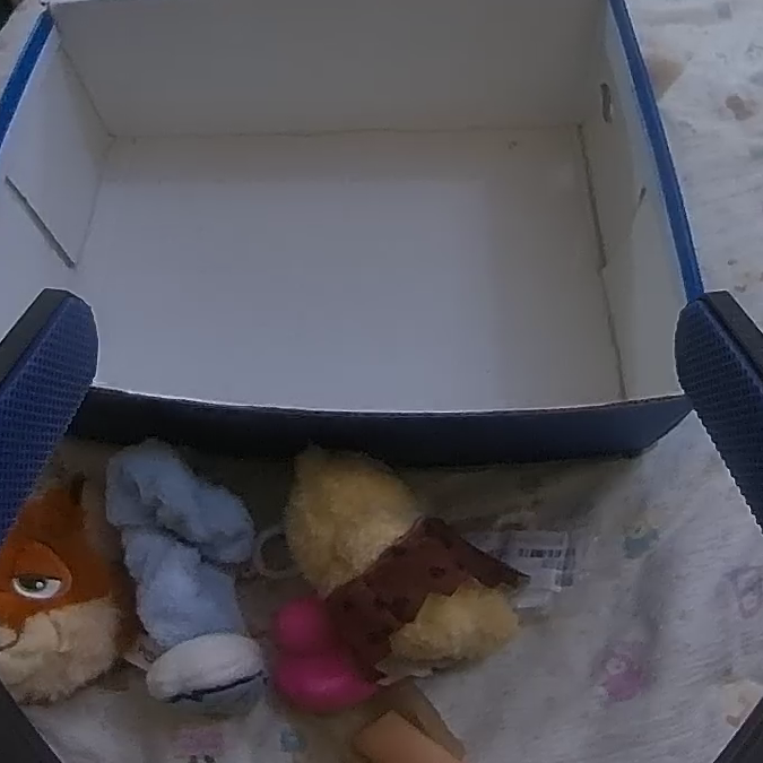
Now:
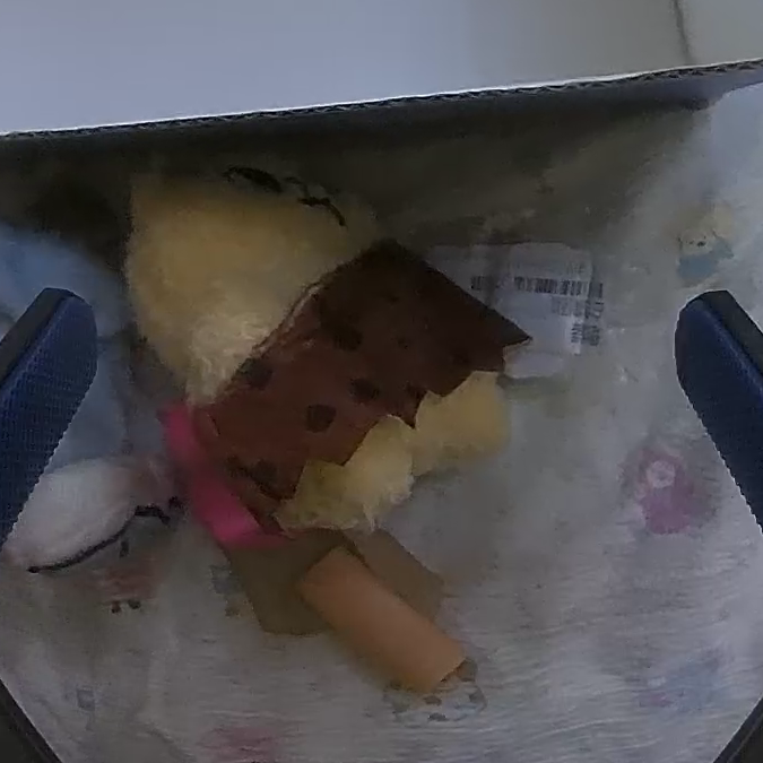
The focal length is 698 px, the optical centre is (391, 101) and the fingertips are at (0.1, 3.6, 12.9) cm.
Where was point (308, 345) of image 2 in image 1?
[425, 540]
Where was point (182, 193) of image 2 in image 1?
[343, 460]
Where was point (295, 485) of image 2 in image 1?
[415, 615]
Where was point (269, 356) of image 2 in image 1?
[403, 544]
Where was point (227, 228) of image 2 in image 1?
[373, 483]
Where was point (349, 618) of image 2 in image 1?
[396, 761]
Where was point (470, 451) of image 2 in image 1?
[493, 638]
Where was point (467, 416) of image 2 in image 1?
[496, 612]
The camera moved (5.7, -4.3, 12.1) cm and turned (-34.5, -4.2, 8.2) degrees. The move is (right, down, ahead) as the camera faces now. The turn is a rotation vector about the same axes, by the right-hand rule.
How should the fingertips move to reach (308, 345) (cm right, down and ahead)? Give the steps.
In image 1: (425, 540)
Lens distortion: too large to triangulate
Depth ≈ 12.9 cm
Right of the camera ≈ -1.6 cm
Down from the camera ≈ 4.7 cm
From the fingertips = (right, down, depth) - fingertips = (-1.6, 4.7, 12.9) - (0.1, 3.6, 12.9) = (-1.7, 1.1, 0.0) cm
Between the fingers? maybe
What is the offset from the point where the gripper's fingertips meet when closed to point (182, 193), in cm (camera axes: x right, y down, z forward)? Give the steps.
In image 1: (343, 460)
Lens distortion: large, but it mostly cancels out here
With the camera's turn undone = (343, 460) rotated by (34.5, 4.2, -8.2) degrees = (415, 12)
Disparity in x = 415 - 182 = 233 px
Pixels from centre = 415 - 391 = 24 px
Depth = (focal length × move right - pixels from centre × move ahead) / disparity = (698 × 5.7 - 24 × 12.1) / 233 = (3978.6 - 290.4) / 233 = 3688.2 / 233 = 15.8 cm
Right of the camera ≈ -4.9 cm
Down from the camera ≈ 2.2 cm
From the fingertips = (right, down, depth) - fingertips = (-4.9, 2.2, 15.8) - (0.1, 3.6, 12.9) = (-5.0, -1.4, 2.9) cm
Between the fingers? no
